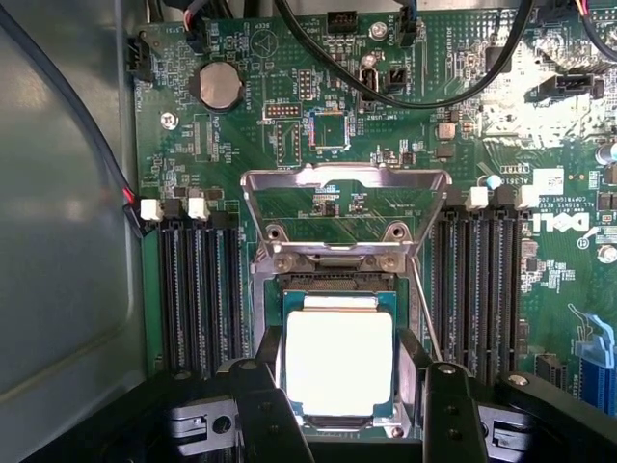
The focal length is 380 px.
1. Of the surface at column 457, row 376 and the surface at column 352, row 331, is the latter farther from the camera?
yes
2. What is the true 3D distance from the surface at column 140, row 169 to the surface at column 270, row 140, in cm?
6 centimeters
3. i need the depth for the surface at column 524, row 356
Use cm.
17 centimeters
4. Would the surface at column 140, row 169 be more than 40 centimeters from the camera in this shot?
no
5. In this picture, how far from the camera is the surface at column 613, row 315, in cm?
17 centimeters
